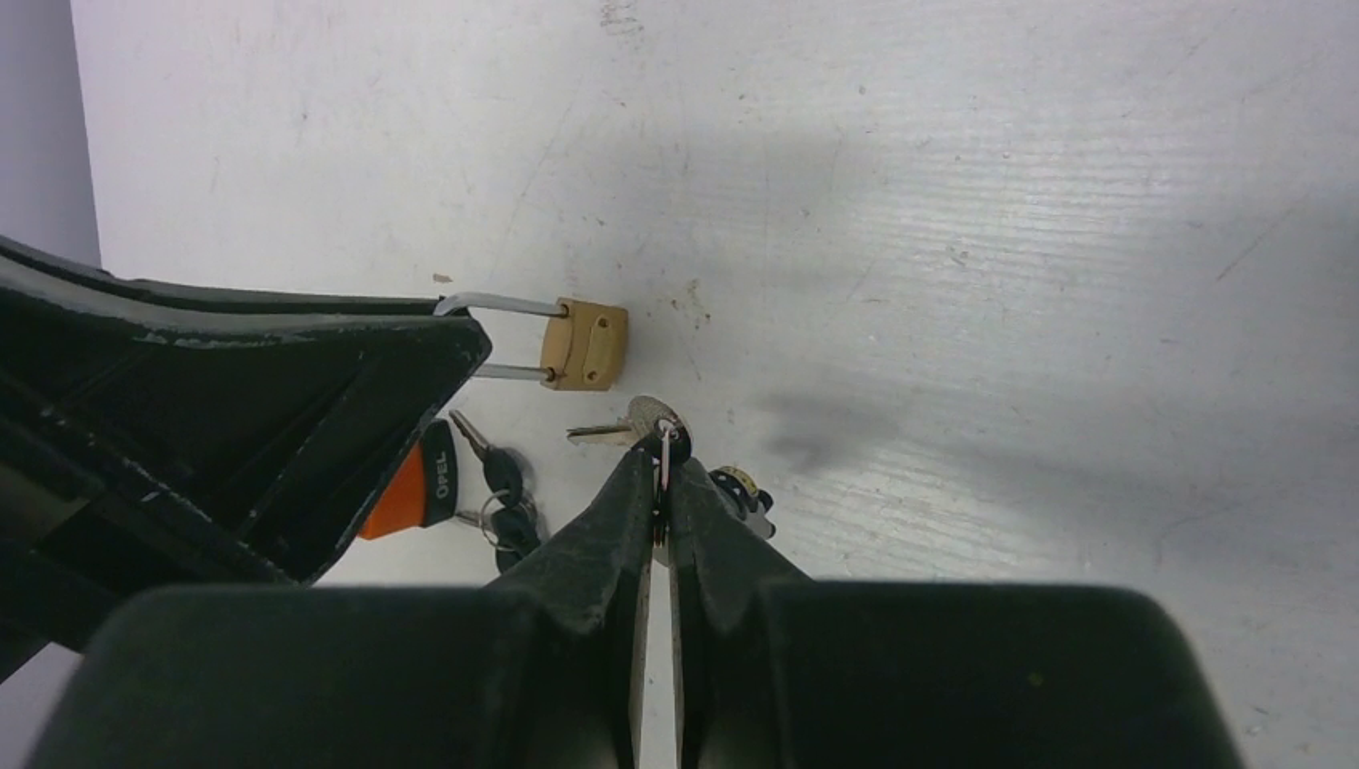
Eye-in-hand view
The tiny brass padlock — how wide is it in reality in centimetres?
2.8
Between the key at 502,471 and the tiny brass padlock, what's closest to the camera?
tiny brass padlock
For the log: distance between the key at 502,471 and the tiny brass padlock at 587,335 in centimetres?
8.1
